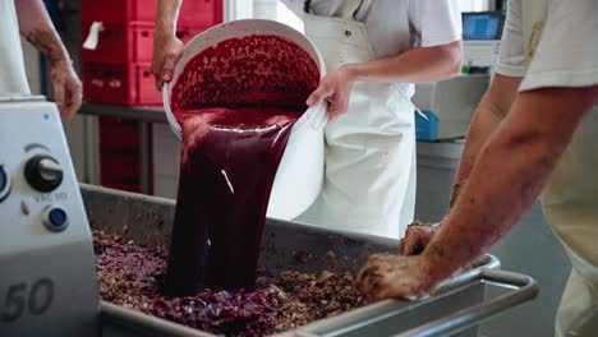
the white plastic bucket at pixel (304, 129) z distance from camera	2.44 m
the red plastic crate at pixel (129, 42) z distance from camera	4.60 m
the round dial at pixel (44, 172) z distance from camera	1.72 m
pixel (194, 204) z distance from camera	2.35 m
